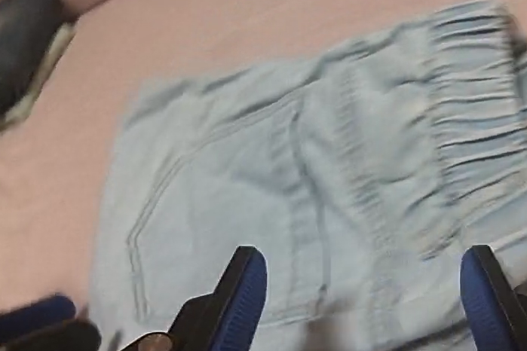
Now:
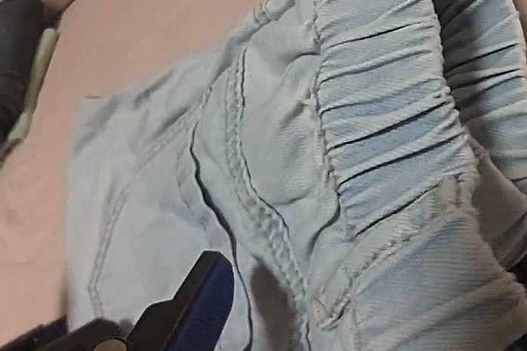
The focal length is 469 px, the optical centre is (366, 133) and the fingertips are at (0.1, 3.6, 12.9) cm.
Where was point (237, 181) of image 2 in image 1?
[351, 160]
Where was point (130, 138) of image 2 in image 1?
[193, 120]
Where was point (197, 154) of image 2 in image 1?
[299, 137]
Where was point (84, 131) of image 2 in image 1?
[142, 107]
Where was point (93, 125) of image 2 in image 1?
[152, 103]
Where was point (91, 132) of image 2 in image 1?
[149, 109]
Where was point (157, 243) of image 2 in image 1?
[225, 207]
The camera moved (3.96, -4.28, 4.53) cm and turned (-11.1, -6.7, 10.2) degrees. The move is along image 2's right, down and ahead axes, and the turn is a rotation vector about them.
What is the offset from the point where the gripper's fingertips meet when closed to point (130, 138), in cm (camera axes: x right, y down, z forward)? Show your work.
In image 1: (193, 120)
Lens distortion: too large to triangulate
Depth ≈ 19.3 cm
Right of the camera ≈ -10.7 cm
Down from the camera ≈ 0.3 cm
From the fingertips = (right, down, depth) - fingertips = (-10.7, 0.3, 19.3) - (0.1, 3.6, 12.9) = (-10.8, -3.3, 6.4) cm
Is that point where the fingertips would close? no
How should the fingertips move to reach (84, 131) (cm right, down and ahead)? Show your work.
In image 1: (142, 107)
Lens distortion: too large to triangulate
Depth ≈ 21.6 cm
Right of the camera ≈ -14.9 cm
Down from the camera ≈ -0.1 cm
From the fingertips = (right, down, depth) - fingertips = (-14.9, -0.1, 21.6) - (0.1, 3.6, 12.9) = (-15.0, -3.7, 8.7) cm
Is that point where the fingertips would close? no
